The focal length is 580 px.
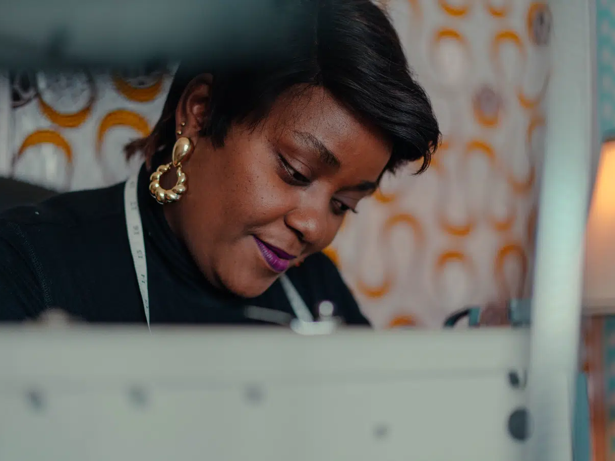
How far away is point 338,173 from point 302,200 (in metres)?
0.04

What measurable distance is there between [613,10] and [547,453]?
111 centimetres

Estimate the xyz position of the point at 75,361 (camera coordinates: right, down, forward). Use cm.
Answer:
(-11, 6, 26)

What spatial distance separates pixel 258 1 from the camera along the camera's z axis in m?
0.51

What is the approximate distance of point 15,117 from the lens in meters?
0.49

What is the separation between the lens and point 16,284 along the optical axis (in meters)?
0.45

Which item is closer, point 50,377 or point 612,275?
point 50,377

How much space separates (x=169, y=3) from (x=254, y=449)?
359mm

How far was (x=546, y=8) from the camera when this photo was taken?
369mm

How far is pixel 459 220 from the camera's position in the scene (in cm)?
66

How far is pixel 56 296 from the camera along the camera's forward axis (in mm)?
464

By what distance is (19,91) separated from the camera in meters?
0.46

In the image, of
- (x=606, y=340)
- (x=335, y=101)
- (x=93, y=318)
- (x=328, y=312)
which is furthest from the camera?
(x=606, y=340)

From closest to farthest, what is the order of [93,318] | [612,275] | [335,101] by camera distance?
[93,318] < [335,101] < [612,275]

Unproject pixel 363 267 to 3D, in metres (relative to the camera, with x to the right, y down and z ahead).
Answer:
(0.07, 0.05, 0.72)

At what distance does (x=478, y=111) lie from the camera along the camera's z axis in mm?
659

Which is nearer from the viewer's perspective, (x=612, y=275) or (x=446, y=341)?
(x=446, y=341)

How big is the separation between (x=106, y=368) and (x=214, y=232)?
0.32 meters

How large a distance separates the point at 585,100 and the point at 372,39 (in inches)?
10.4

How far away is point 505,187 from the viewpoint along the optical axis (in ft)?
2.05

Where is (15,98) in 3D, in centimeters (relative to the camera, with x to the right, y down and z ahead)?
(-24, -11, 47)

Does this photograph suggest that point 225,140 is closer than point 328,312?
Yes

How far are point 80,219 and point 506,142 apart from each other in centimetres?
46
